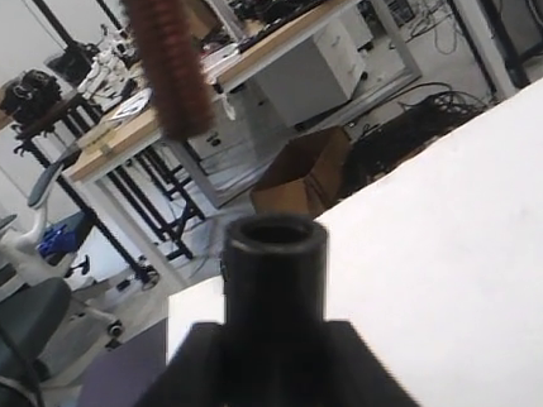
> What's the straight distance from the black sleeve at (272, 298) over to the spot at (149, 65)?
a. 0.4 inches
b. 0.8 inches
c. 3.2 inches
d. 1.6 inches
d
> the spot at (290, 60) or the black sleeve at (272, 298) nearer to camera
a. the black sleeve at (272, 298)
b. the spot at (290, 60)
a
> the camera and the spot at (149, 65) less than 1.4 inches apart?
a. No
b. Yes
a
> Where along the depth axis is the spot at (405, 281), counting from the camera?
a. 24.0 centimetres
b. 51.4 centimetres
b
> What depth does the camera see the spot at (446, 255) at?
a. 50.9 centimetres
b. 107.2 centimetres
a
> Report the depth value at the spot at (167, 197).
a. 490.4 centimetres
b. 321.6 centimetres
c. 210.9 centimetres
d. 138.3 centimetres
b
